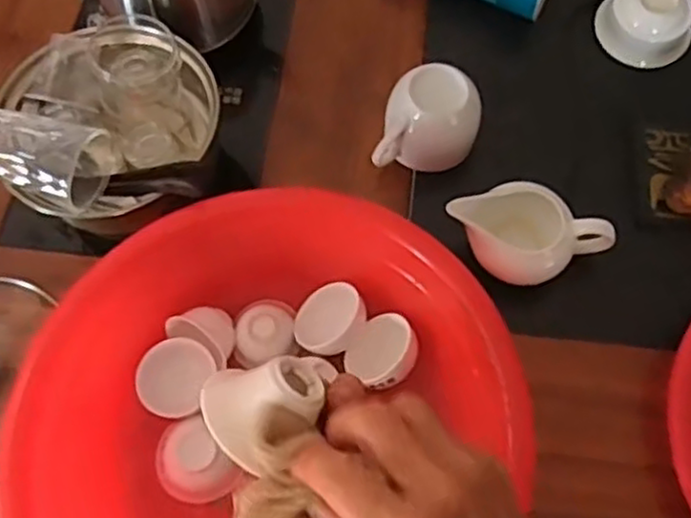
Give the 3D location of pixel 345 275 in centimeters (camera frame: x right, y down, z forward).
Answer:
(0.1, 1.1, 53.6)

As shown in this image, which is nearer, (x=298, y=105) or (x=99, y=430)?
(x=99, y=430)

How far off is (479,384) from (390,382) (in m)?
0.069

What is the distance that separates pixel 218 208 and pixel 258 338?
0.096m

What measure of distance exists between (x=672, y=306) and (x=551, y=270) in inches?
4.85

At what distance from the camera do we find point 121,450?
0.508 metres

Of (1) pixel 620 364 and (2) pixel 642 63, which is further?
(2) pixel 642 63

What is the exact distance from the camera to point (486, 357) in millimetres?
456

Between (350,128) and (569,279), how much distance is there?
221mm

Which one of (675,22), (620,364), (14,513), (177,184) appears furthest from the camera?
(675,22)

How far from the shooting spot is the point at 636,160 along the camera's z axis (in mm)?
602

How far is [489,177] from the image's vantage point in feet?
1.985

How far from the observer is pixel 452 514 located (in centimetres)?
29.4

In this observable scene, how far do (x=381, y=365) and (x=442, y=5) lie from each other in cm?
35.6

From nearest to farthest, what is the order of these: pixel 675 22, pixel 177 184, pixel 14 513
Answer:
pixel 14 513
pixel 177 184
pixel 675 22

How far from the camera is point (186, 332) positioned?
527mm

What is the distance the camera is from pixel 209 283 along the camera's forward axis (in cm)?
54.5

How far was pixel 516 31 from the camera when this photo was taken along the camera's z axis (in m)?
0.654

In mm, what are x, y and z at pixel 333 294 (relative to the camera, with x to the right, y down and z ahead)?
(-8, 25, 534)

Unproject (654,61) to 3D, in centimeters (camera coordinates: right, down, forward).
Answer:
(28.4, -18.2, 64.9)

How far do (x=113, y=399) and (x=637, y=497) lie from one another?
1.193 ft

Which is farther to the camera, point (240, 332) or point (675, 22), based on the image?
point (675, 22)

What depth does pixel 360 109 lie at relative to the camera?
0.624 metres
